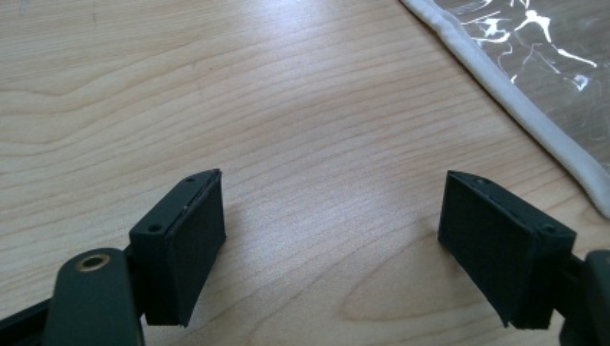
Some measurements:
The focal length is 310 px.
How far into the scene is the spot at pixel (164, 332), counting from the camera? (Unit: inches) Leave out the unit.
3.4

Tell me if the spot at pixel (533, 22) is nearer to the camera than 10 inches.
yes

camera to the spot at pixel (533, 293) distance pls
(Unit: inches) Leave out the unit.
2.4

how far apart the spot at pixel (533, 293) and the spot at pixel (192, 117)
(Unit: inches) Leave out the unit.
4.8

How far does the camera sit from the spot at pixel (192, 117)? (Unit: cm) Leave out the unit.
12.8

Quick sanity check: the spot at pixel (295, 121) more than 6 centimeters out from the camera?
yes

